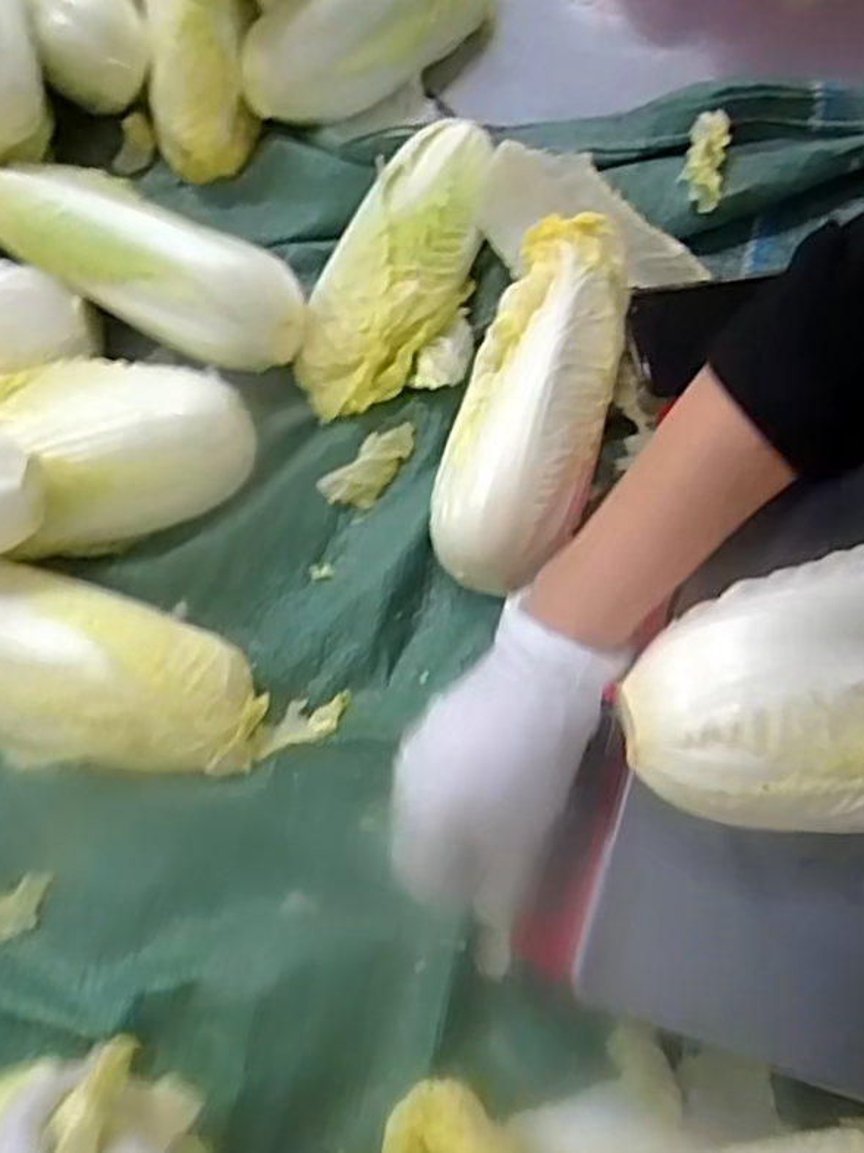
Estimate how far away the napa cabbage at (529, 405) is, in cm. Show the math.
Endpoints: (601, 215), (476, 590)
Real size ≈ 21.3 cm
Size in the image = √((601 - 476)² + (590 - 215)²) = 395 px
Focal length ≈ 890 px
Depth = focal length · real size / size in the image = 890 · 21.3 / 395 = 48.0 cm
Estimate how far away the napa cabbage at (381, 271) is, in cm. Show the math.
Endpoints: (478, 126), (320, 420)
Real size ≈ 19.8 cm
Size in the image = √((478 - 320)² + (420 - 126)²) = 334 px
Depth = focal length · real size / size in the image = 890 · 19.8 / 334 = 52.8 cm
